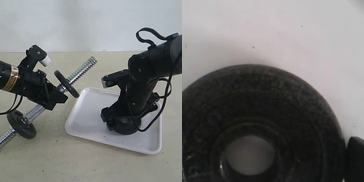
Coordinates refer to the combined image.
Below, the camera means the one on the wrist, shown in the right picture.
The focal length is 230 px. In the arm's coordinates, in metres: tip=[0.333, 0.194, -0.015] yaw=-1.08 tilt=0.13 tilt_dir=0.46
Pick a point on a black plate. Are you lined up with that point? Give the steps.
Black plate: at (249, 106)
Spot straight below the gripper: (252, 153)
Offset right in the image ≈ -0.002 m
Offset up in the image ≈ 0.028 m
Image right, in the arm's axes = (cos(yaw), sin(yaw)) = (cos(-1.08), sin(-1.08)) = (0.471, -0.882)
Image up, in the arm's axes = (-sin(yaw), cos(yaw)) = (0.882, 0.471)
Move = offset right · image right + offset up · image up = -0.002 · (0.471, -0.882) + 0.028 · (0.882, 0.471) = (0.024, 0.015) m
New position = tip + move = (0.333, 0.194) + (0.024, 0.015) = (0.357, 0.209) m
Distance to move = √(0.024² + 0.015²) = 0.028 m
Lined up (within 0.02 m)? 0.028 ≥ 0.02, so no
